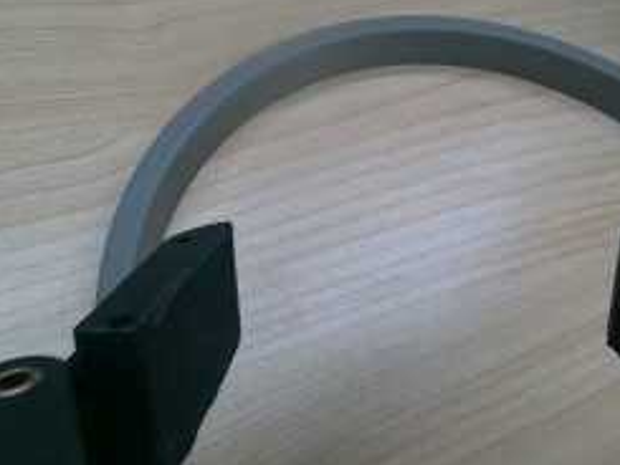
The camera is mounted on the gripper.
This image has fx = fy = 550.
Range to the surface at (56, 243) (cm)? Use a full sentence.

The distance from the camera to the surface at (56, 243) is 15.0 centimetres.

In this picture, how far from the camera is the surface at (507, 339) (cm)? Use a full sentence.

In camera coordinates, the surface at (507, 339) has a depth of 14.5 centimetres.

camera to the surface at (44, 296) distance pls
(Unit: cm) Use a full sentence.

From the viewpoint of this photo, the surface at (44, 296) is 14.2 centimetres away.

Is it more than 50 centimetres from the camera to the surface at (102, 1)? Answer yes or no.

no

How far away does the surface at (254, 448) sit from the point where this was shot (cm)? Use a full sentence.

In this image, the depth of the surface at (254, 448) is roughly 12.6 centimetres.

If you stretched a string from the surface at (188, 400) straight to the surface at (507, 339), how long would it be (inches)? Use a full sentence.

A straight line from the surface at (188, 400) to the surface at (507, 339) would be 3.8 inches long.

